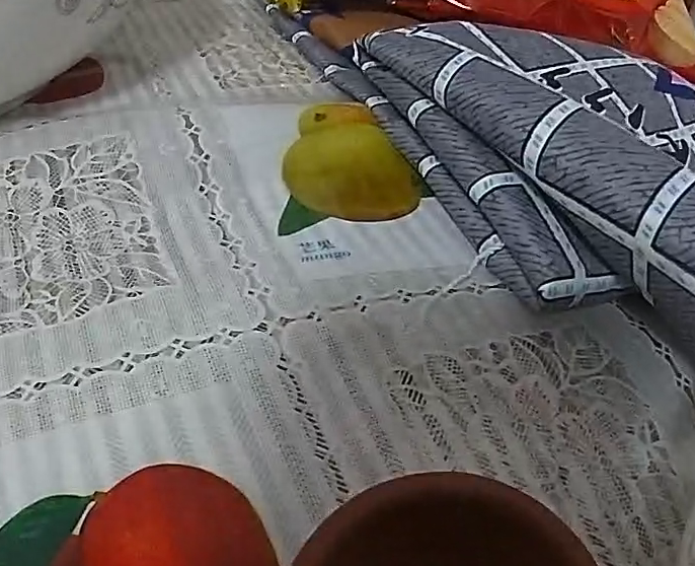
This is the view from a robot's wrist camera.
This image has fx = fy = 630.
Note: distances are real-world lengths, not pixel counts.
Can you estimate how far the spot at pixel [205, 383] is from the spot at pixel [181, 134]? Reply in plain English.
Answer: 113 mm
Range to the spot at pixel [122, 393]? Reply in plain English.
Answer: The camera is 151 mm from the spot at pixel [122, 393].
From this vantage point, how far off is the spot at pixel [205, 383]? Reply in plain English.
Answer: Approximately 157 mm.
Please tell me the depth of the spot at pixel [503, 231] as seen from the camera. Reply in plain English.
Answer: 195 mm.
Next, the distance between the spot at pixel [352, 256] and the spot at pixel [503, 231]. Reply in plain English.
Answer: 49 mm or so.
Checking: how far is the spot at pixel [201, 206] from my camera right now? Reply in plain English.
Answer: It's 205 mm away.
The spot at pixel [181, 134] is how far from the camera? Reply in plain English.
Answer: Its depth is about 228 mm.
